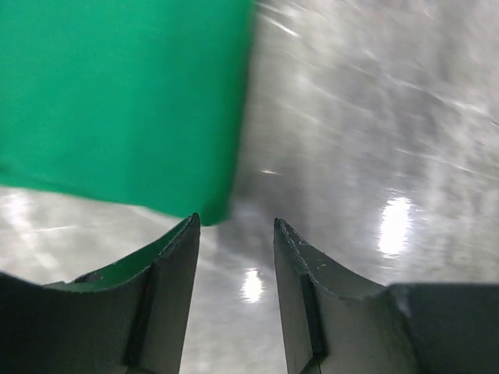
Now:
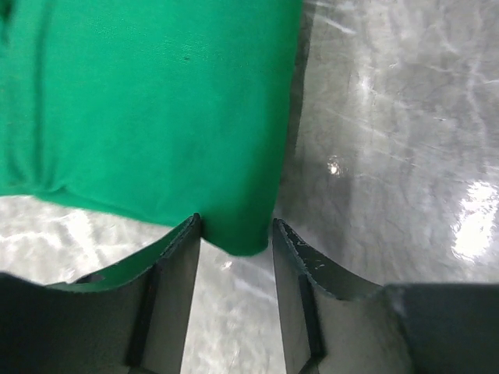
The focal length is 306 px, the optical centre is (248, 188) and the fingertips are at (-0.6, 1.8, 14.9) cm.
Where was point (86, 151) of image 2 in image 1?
[35, 126]
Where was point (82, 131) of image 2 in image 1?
[30, 105]
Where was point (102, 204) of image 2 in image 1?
[49, 184]
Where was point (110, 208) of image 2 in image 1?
[57, 188]
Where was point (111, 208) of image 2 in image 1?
[58, 188]
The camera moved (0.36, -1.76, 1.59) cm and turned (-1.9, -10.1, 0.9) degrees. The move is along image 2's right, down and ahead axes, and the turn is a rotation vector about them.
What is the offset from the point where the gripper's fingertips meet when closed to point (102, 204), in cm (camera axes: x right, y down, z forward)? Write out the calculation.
Match in image 1: (49, 184)
Lens distortion: small
With the camera's turn undone = (49, 184) rotated by (1.9, 10.1, -0.9) degrees = (118, 177)
Disparity in y = 177 − 204 = -27 px
Pixels from centre = 177 − 188 = -11 px
Depth = (focal length × move down − pixels from centre × move ahead) ÷ disparity = (306 × (-1.76) − (-11) × 1.59) ÷ (-27) = (-538.56 − (-17.49)) ÷ (-27) = -521.07 ÷ (-27) = 19.3 cm
Right of the camera = (x − centre x) × depth ÷ focal length = (102 − 248) × 19.3 ÷ 306 = -9.2 cm
Down from the camera = (y − centre y) × depth ÷ focal length = (204 − 188) × 19.3 ÷ 306 = 1.0 cm
From the fingertips = (right, down, depth) − fingertips = (-9.2, 1.0, 19.3) − (-0.6, 1.8, 14.9) = (-8.6, -0.8, 4.4) cm
If I closed now, would that point be between the fingertips? no
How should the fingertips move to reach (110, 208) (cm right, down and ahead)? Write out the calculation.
Match in image 1: (57, 188)
Lens distortion: small
With the camera's turn undone = (57, 188) rotated by (1.9, 10.1, -0.9) degrees = (125, 181)
Disparity in y = 181 − 208 = -27 px
Pixels from centre = 181 − 188 = -7 px
Depth = (focal length × move down − pixels from centre × move ahead) ÷ disparity = (306 × (-1.76) − (-7) × 1.59) ÷ (-27) = (-538.56 − (-11.13)) ÷ (-27) = -527.43 ÷ (-27) = 19.5 cm
Right of the camera = (x − centre x) × depth ÷ focal length = (110 − 248) × 19.5 ÷ 306 = -8.8 cm
Down from the camera = (y − centre y) × depth ÷ focal length = (208 − 188) × 19.5 ÷ 306 = 1.3 cm
From the fingertips = (right, down, depth) − fingertips = (-8.8, 1.3, 19.5) − (-0.6, 1.8, 14.9) = (-8.2, -0.5, 4.6) cm
If I closed now, would that point be between the fingertips? no
